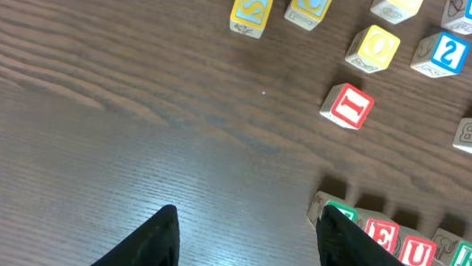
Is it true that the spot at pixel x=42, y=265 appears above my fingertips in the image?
No

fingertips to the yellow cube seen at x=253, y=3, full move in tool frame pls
Right: 0.6 cm; up: 5.2 cm; forward: 19.0 cm

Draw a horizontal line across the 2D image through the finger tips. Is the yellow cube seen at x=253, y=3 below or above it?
Above

